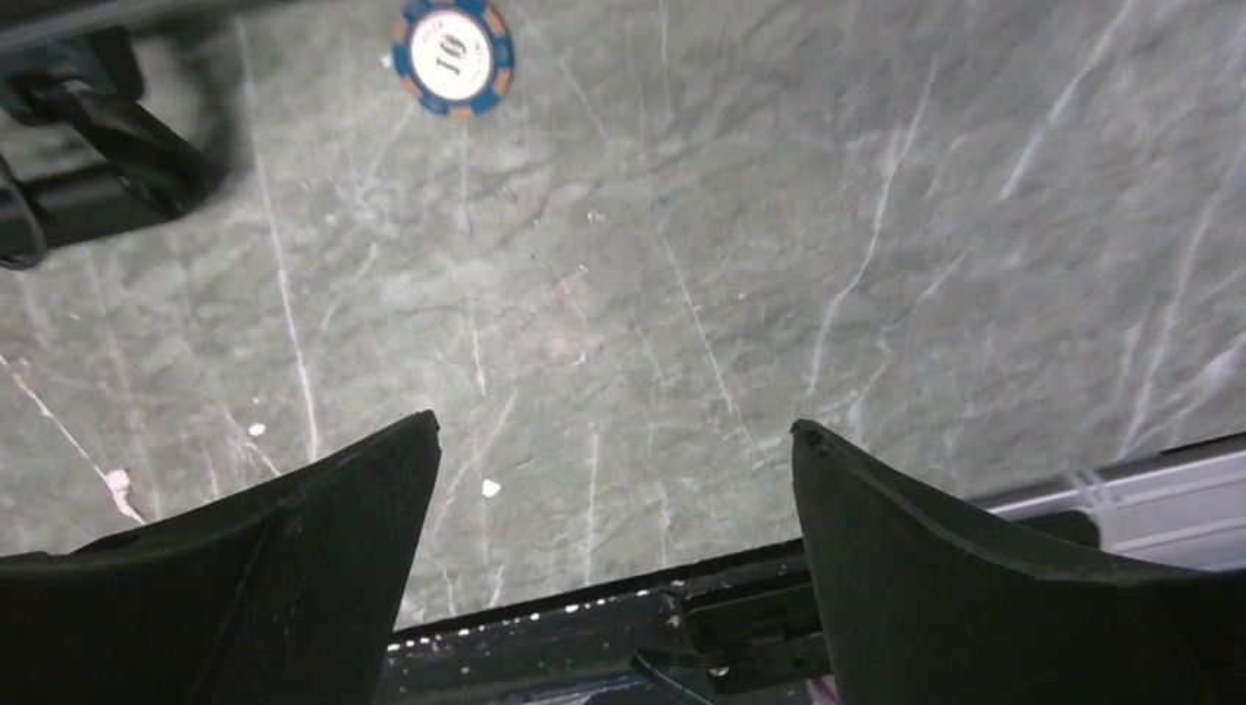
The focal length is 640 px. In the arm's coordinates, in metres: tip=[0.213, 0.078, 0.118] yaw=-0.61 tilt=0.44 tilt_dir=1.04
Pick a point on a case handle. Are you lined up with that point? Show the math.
Case handle: at (103, 201)
Where the gripper would land: (631, 277)
Offset right in the picture ≈ -0.179 m
Offset up in the picture ≈ 0.035 m
Picture right, in the arm's axes = (cos(yaw), sin(yaw)) = (cos(-0.61), sin(-0.61)) = (0.820, -0.573)
Picture up, in the arm's axes = (-sin(yaw), cos(yaw)) = (0.573, 0.820)
Move = offset right × picture right + offset up × picture up = -0.179 × (0.820, -0.573) + 0.035 × (0.573, 0.820) = (-0.127, 0.131) m
New position = tip + move = (0.213, 0.078) + (-0.127, 0.131) = (0.086, 0.209) m
Length of the move = √((-0.127)² + 0.131²) = 0.182 m
Lined up (within 0.02 m)? 0.182 ≥ 0.02, so no
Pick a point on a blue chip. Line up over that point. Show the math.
Blue chip: at (453, 55)
Where the gripper would land: (631, 277)
Offset right in the picture ≈ -0.060 m
Offset up in the picture ≈ 0.080 m
Picture right, in the arm's axes = (cos(yaw), sin(yaw)) = (cos(-0.61), sin(-0.61)) = (0.820, -0.573)
Picture up, in the arm's axes = (-sin(yaw), cos(yaw)) = (0.573, 0.820)
Move = offset right × picture right + offset up × picture up = -0.060 × (0.820, -0.573) + 0.080 × (0.573, 0.820) = (-0.003, 0.100) m
New position = tip + move = (0.213, 0.078) + (-0.003, 0.100) = (0.210, 0.178) m
Length of the move = √((-0.003)² + 0.100²) = 0.100 m
Lined up before moving (within 0.02 m)? 0.100 ≥ 0.02, so no
